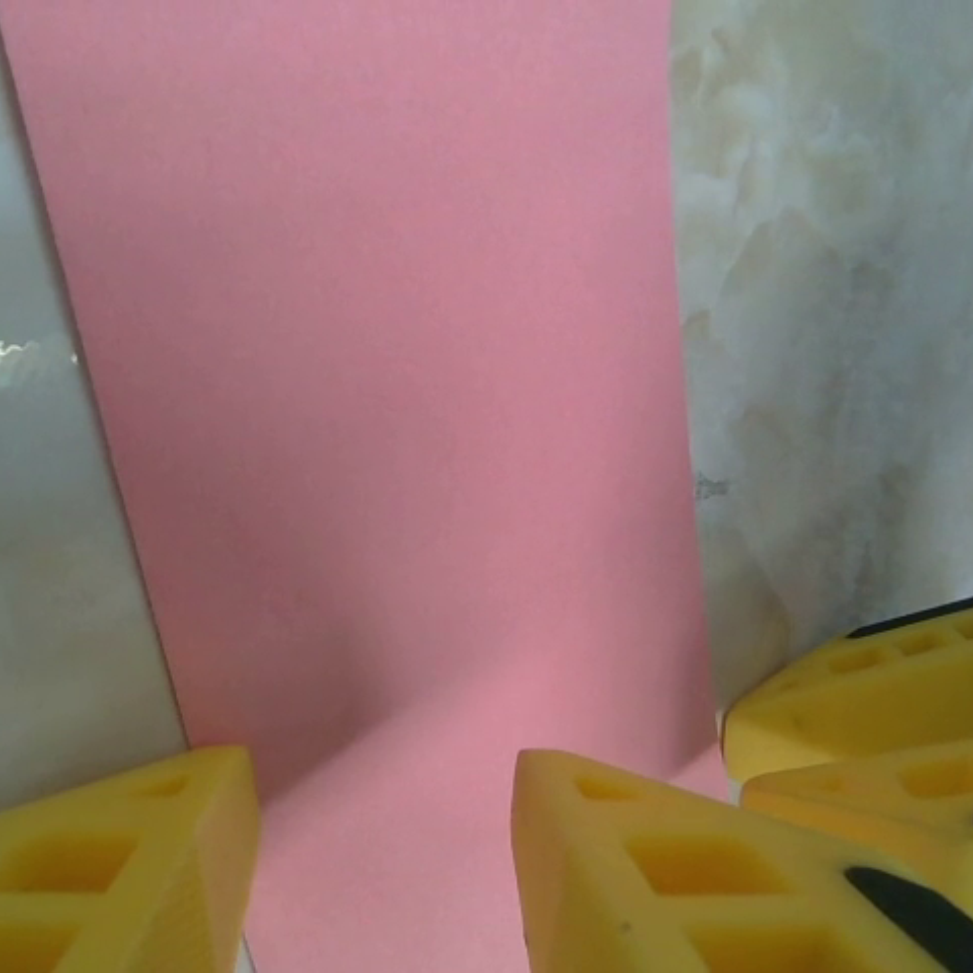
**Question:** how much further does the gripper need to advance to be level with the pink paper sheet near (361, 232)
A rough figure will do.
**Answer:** Approximately 0.03 m.

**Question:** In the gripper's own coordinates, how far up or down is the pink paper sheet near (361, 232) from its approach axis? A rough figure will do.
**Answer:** Up by 0.06 m.

